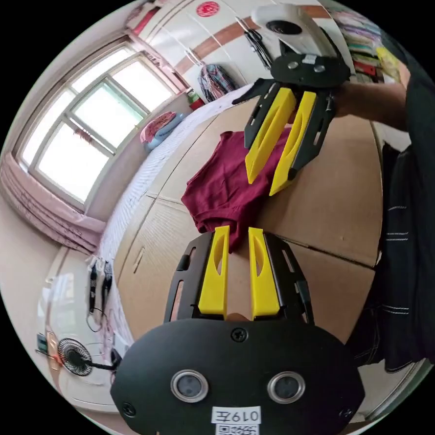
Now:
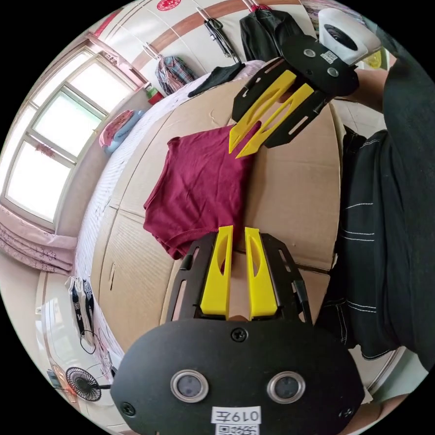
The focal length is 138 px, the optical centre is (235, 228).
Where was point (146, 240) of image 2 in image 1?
[185, 227]
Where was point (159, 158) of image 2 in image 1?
[203, 155]
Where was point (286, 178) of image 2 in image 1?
[334, 178]
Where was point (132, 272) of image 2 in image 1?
[163, 256]
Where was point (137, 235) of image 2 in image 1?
[175, 221]
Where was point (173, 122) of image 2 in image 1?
[218, 125]
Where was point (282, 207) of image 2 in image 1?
[331, 203]
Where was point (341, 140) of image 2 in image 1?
[380, 150]
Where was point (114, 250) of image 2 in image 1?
[146, 235]
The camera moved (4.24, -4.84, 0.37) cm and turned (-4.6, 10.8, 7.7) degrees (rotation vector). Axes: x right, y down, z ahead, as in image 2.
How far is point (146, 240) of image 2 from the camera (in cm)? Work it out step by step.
Same point in image 1: (185, 227)
Lens distortion: too large to triangulate
Depth by eye ~ 37.0 cm
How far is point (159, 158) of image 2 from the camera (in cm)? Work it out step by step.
Same point in image 1: (203, 155)
Lens distortion: too large to triangulate
Depth by eye ~ 49.9 cm
